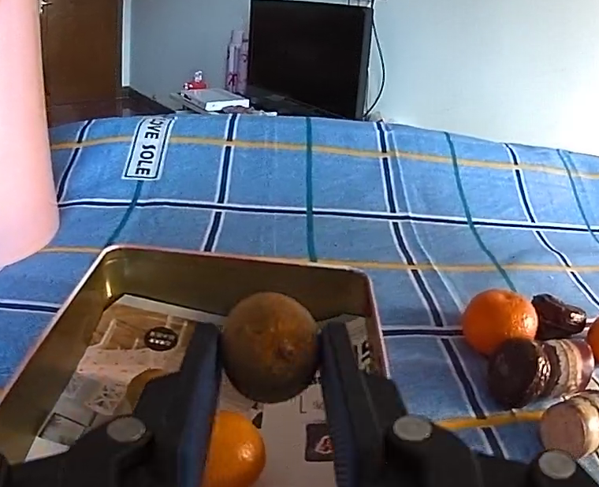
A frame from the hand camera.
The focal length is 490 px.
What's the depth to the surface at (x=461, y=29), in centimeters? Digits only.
141.8
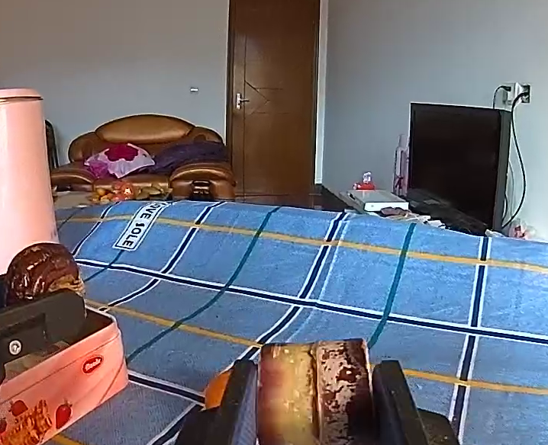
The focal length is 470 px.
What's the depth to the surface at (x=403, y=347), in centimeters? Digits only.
34.3
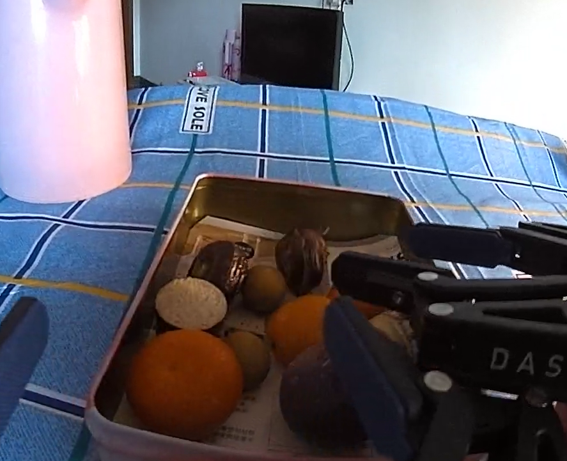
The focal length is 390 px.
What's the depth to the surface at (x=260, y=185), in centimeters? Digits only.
27.1
